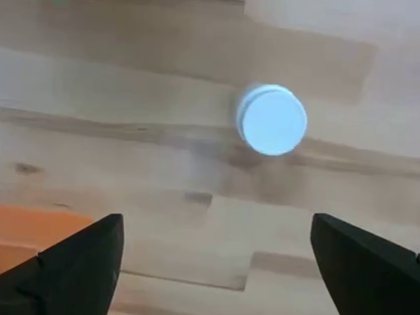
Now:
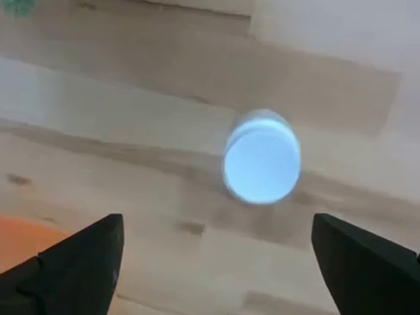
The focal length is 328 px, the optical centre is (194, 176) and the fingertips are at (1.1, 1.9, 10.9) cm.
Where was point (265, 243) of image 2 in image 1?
[269, 205]
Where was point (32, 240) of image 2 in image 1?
[46, 227]
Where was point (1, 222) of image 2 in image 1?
[11, 213]
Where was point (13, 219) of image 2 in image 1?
[22, 209]
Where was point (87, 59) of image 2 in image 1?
[92, 46]
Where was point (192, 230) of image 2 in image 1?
[199, 201]
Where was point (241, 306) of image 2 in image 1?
[249, 267]
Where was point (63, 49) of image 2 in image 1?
[67, 38]
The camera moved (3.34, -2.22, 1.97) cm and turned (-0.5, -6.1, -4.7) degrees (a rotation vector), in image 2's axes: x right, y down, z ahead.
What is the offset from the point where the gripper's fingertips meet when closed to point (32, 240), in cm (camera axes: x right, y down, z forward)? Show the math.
In image 1: (46, 227)
Lens distortion: small
With the camera's turn undone = (46, 227) rotated by (0.5, 6.1, 4.7) degrees = (83, 212)
Parallax in x = 83 - 32 = 51 px
Pixels from centre = 83 - 194 = -111 px
Depth = (focal length * move right - pixels from centre * move ahead) / parallax = (328 * 3.34 - (-111) * 1.97) / 51 = (1095.52 - (-218.67)) / 51 = 1314.19 / 51 = 25.8 cm
Right of the camera = (x - centre x) * depth / focal length = (32 - 194) * 25.8 / 328 = -12.7 cm
Down from the camera = (y - centre y) * depth / focal length = (240 - 176) * 25.8 / 328 = 5.0 cm
From the fingertips = (right, down, depth) - fingertips = (-12.7, 5.0, 25.8) - (1.1, 1.9, 10.9) = (-13.8, 3.1, 14.9) cm
Between the fingers? no
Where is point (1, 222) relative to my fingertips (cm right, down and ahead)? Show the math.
In image 1: (11, 213)
Lens distortion: small
With the camera's turn undone = (11, 213) rotated by (0.5, 6.1, 4.7) degrees = (52, 195)
Parallax in x = 52 - 1 = 51 px
Pixels from centre = 52 - 194 = -142 px
Depth = (focal length * move right - pixels from centre * move ahead) / parallax = (328 * 3.34 - (-142) * 1.97) / 51 = (1095.52 - (-279.74)) / 51 = 1375.26 / 51 = 27.0 cm
Right of the camera ≈ -16.0 cm
Down from the camera ≈ 3.9 cm
From the fingertips = (right, down, depth) - fingertips = (-16.0, 3.9, 27.0) - (1.1, 1.9, 10.9) = (-17.1, 2.0, 16.1) cm
Between the fingers? no
